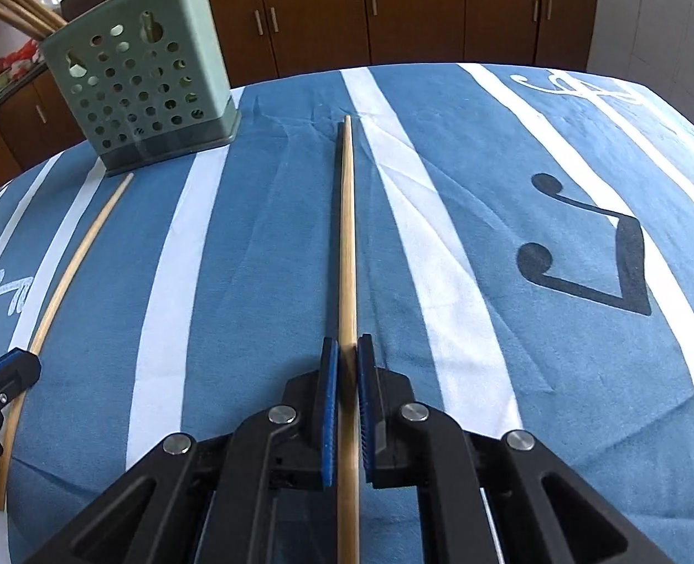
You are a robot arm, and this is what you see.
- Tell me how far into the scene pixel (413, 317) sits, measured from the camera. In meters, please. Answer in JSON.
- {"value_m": 0.138}
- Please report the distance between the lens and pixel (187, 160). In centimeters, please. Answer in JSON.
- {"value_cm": 23.1}
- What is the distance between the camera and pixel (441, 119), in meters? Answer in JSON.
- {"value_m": 0.231}
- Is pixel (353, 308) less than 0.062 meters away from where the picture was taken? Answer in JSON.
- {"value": false}
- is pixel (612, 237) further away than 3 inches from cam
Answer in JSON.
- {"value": true}
